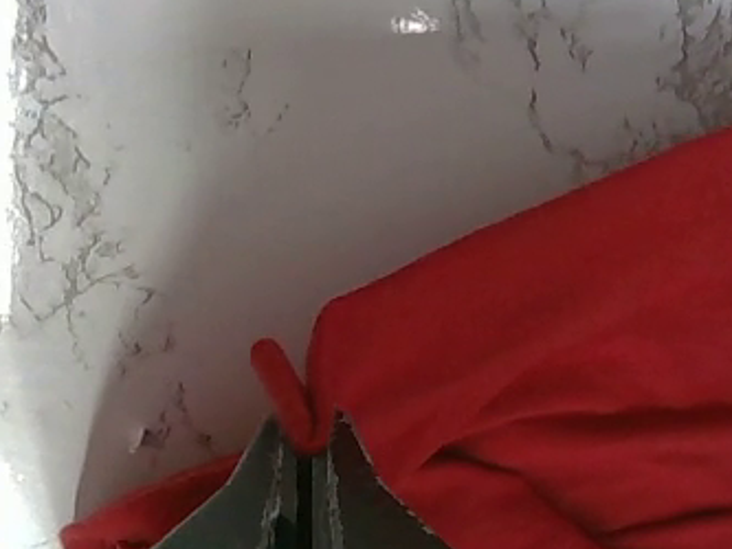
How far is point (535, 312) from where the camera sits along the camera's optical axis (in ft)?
0.76

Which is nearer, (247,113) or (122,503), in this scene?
(247,113)

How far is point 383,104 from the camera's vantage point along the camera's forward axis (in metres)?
0.20

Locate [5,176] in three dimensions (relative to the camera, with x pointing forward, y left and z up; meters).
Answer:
(0.193, 0.082, 0.022)

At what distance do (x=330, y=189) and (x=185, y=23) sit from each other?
0.05 m

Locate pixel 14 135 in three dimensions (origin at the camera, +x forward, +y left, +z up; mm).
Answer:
(189, 78, 31)

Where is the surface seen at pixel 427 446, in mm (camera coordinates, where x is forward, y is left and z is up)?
(243, -17, -49)

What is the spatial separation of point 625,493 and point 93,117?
0.20 meters

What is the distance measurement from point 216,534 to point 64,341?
144 mm

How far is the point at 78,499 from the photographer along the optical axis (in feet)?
0.80

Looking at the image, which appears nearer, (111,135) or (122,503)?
(111,135)

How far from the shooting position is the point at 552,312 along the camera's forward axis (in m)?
0.23

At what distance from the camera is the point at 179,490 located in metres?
0.24

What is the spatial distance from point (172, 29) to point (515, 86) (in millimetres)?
81

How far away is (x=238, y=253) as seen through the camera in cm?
21.5

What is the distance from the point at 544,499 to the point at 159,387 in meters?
0.13

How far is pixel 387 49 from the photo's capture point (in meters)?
0.20

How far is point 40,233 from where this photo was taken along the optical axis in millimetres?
201

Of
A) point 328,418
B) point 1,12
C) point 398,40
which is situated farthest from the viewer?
point 398,40

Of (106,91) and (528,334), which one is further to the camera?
(528,334)

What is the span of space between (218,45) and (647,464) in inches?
7.26

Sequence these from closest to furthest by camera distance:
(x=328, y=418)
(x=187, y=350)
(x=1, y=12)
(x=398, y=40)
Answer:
1. (x=328, y=418)
2. (x=1, y=12)
3. (x=398, y=40)
4. (x=187, y=350)

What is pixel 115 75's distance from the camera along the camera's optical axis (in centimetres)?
18.7
